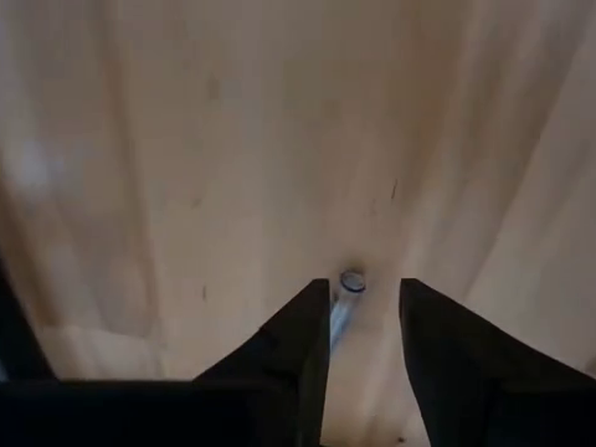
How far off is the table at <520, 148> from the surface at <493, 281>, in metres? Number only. 0.045
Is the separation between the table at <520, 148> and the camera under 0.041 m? no
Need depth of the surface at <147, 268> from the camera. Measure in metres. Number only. 0.151
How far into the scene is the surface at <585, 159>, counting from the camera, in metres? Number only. 0.096
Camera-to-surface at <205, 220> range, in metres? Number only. 0.132
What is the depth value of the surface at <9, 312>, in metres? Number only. 0.175
